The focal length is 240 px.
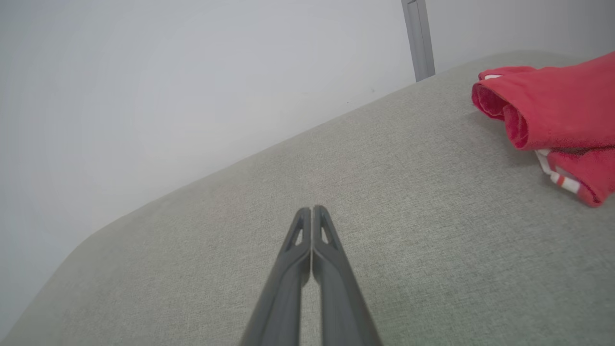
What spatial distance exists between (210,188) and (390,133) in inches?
12.16

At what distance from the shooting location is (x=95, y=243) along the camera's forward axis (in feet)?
1.64

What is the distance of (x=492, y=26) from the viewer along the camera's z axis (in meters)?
0.54

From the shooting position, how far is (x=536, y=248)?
5.76 inches

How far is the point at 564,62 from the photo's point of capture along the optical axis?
29.0 cm

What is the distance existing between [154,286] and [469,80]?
50.0cm

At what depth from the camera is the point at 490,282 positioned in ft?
0.48

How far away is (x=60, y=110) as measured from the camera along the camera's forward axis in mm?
549

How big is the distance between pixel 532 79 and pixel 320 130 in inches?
10.72

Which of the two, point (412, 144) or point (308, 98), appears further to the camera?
point (308, 98)

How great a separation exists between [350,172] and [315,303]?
0.478 ft

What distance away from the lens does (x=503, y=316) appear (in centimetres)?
13.2

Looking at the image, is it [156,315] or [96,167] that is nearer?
[156,315]

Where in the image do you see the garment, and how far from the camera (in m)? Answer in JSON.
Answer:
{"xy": [552, 105], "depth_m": 0.170}

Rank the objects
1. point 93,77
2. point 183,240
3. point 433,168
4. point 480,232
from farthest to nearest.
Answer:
point 93,77, point 183,240, point 433,168, point 480,232

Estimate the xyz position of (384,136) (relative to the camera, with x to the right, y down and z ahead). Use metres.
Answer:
(0.100, -0.045, 0.305)

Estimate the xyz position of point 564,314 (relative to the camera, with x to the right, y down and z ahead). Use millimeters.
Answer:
(141, 78, 120)

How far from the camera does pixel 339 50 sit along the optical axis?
0.54 m
